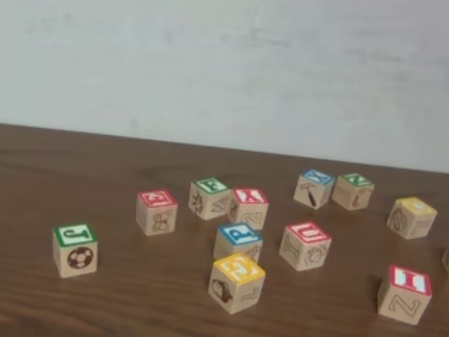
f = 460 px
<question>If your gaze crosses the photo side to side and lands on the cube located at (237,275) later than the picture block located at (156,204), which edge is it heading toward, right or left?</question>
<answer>right</answer>
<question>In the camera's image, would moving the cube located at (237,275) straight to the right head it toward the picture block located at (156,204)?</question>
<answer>no</answer>
